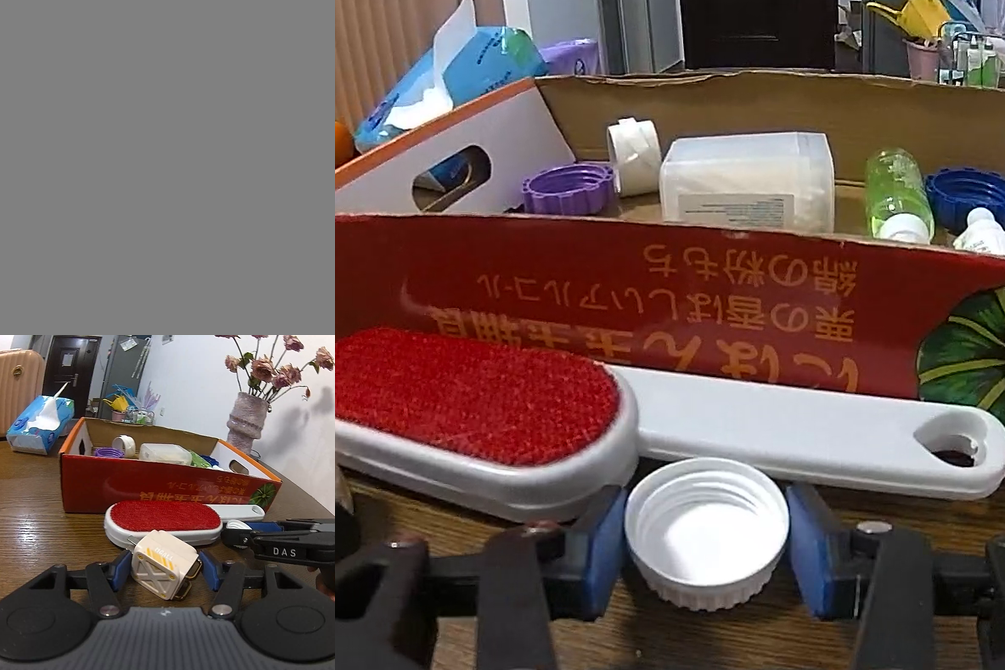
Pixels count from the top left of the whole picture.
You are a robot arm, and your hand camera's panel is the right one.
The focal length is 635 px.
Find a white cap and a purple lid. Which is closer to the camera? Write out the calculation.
White cap: pixel (706, 534), depth ≈ 13.9 cm
Purple lid: pixel (568, 188), depth ≈ 35.9 cm
Compare the depths: 13.9 < 35.9
Closer: white cap
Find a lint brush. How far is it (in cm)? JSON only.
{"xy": [553, 419], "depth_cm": 17.0}
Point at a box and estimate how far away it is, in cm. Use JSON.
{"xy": [706, 301], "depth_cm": 17.6}
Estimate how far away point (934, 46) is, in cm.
216.1
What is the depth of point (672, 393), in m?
0.182
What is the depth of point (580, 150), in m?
0.412
